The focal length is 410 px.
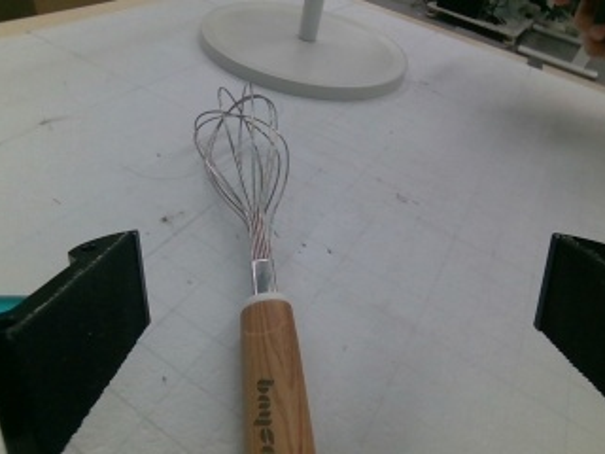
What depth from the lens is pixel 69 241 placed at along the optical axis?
0.652 ft

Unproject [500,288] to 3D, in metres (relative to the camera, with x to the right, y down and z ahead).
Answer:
(0.110, 0.034, 0.228)

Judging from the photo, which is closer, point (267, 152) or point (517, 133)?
point (267, 152)

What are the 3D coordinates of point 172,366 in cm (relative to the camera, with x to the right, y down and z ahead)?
(-5.2, 5.6, 16.4)

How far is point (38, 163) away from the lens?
0.23m

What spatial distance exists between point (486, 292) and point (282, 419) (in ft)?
0.47

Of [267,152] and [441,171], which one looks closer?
[267,152]

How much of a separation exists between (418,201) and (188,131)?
6.45 inches

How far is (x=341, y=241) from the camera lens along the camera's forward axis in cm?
23.2

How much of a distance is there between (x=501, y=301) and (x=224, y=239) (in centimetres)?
15.3

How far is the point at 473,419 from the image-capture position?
170 millimetres

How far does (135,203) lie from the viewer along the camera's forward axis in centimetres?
22.5

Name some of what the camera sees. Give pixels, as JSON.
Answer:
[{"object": "whisk", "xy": [265, 284]}]

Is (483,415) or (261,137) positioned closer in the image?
(483,415)

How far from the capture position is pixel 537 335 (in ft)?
0.69

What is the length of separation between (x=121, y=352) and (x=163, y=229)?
0.468ft

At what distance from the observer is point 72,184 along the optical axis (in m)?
0.23

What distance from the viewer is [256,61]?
0.36m
